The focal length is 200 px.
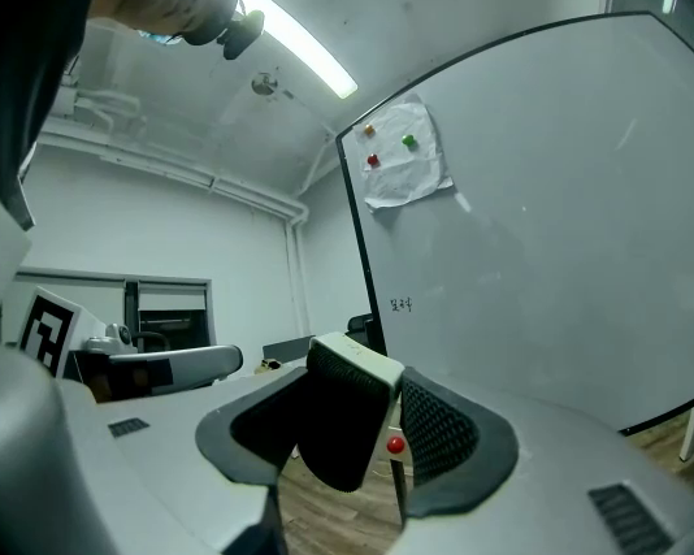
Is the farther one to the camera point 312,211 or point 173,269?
point 312,211

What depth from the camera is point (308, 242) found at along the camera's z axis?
303.1cm

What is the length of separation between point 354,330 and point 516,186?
198.2 centimetres

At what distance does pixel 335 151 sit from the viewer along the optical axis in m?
2.605

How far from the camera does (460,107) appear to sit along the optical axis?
310 mm

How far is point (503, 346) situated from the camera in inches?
10.76

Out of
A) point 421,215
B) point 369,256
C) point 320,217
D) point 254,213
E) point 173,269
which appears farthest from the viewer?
point 320,217

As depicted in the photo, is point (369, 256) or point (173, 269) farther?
point (173, 269)

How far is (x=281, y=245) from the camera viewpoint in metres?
2.872

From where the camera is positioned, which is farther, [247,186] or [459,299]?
[247,186]

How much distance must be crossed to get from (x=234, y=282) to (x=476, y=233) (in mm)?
2452

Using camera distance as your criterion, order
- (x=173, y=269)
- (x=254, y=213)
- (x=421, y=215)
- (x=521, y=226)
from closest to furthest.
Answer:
(x=521, y=226)
(x=421, y=215)
(x=173, y=269)
(x=254, y=213)

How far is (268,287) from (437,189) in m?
2.505

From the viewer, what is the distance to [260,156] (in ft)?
8.236

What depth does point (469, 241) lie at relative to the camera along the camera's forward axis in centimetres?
31.8

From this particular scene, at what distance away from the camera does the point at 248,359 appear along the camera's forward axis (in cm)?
201.5

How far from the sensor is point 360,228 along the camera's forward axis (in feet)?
1.581

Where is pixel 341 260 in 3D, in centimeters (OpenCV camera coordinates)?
(-8.0, -23.0, 266.0)

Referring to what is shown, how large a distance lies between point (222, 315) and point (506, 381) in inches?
93.84

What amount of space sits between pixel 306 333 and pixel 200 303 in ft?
4.656

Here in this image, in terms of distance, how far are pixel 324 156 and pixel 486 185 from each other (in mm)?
2978

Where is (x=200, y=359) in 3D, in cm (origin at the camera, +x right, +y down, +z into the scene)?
(-11.3, 6.3, 12.6)

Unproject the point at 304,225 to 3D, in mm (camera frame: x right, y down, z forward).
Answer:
(-689, -846, 3113)
